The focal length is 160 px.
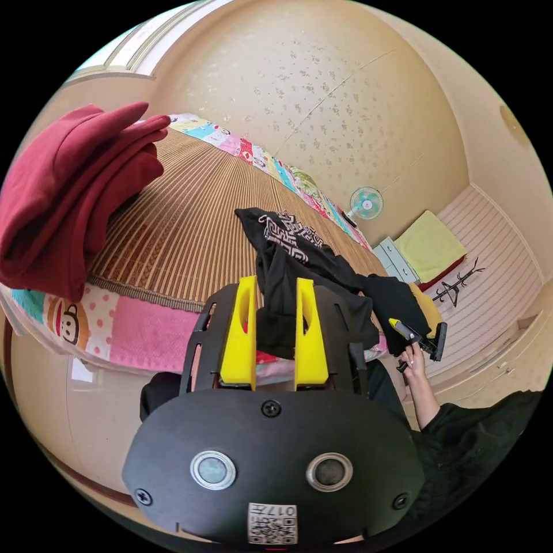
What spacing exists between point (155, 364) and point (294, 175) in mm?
1791

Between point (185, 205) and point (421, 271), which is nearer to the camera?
point (185, 205)

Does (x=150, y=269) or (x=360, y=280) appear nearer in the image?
(x=150, y=269)

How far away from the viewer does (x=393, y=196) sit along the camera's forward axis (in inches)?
76.06

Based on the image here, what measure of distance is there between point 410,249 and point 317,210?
2.378 metres

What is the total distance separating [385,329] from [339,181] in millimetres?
1907

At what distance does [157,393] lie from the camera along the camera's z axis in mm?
207

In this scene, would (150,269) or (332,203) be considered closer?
(150,269)

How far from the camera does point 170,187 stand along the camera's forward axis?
336 mm

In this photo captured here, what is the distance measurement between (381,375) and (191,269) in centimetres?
83.9

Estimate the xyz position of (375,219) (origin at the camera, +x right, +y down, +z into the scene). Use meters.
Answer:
(1.570, -1.065, 2.279)

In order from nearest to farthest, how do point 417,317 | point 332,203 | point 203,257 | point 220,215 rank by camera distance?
point 203,257 → point 220,215 → point 417,317 → point 332,203

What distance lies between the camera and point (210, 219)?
0.364m

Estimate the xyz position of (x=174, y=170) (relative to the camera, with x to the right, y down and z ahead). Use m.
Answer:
(-0.344, -0.366, 0.382)

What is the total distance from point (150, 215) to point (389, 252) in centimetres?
324.0

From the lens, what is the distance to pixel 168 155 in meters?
0.407

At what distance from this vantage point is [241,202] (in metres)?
0.508

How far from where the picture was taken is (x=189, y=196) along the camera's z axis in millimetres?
362

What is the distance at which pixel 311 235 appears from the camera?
673 mm

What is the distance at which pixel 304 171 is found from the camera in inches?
64.45

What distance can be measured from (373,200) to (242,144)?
1597 millimetres

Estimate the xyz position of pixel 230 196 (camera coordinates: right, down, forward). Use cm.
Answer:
(-17.2, -29.6, 48.6)

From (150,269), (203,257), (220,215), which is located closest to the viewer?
(150,269)
